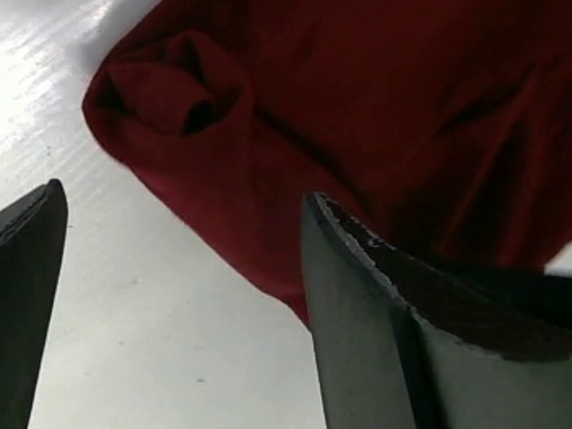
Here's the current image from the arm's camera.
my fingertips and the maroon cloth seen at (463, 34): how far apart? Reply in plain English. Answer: The gap between the jaw tips and the maroon cloth is about 12.7 cm.
